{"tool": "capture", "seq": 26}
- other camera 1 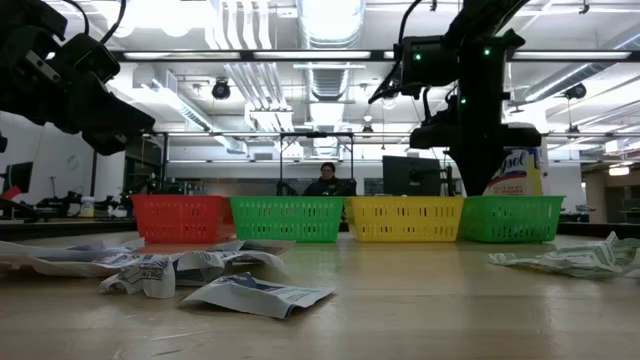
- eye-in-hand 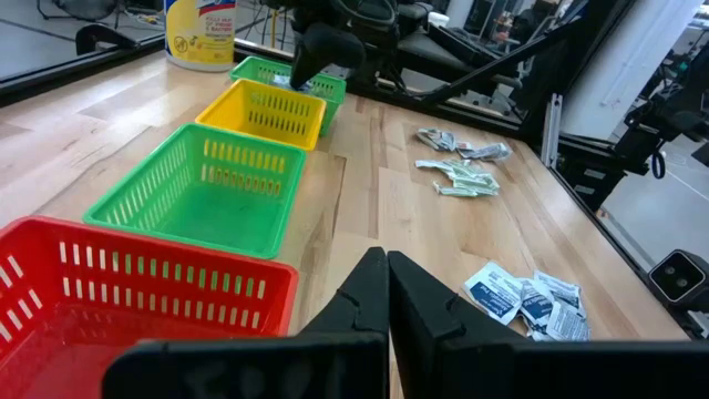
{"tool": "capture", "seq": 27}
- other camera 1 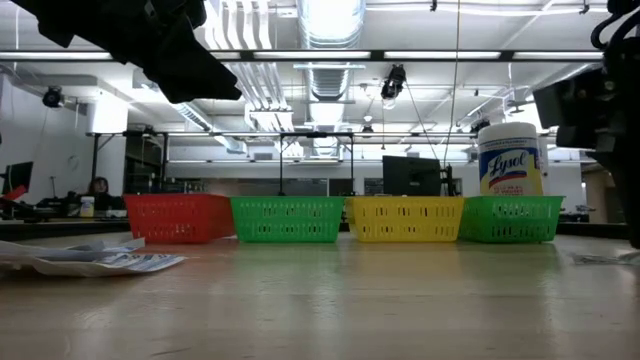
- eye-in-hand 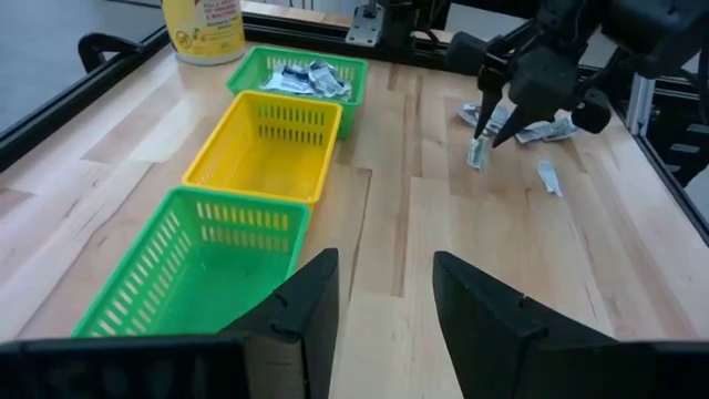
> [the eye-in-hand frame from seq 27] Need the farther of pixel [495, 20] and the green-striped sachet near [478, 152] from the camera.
pixel [495, 20]
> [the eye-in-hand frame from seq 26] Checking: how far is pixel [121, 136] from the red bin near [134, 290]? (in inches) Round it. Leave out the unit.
11
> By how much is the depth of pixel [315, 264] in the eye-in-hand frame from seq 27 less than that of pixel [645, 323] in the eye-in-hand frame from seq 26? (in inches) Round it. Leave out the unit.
12
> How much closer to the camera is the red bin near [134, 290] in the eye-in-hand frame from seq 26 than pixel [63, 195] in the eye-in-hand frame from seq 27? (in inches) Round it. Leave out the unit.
4
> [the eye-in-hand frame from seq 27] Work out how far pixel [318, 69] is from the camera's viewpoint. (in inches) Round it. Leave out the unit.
17
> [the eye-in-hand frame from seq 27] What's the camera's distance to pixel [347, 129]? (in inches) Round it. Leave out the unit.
17
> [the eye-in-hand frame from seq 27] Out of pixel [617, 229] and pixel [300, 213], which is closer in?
pixel [300, 213]
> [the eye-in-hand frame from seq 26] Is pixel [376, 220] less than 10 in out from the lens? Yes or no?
No.
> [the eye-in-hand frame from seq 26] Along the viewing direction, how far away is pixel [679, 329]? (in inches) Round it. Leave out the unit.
15
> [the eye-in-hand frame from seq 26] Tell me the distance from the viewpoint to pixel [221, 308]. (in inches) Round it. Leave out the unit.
9
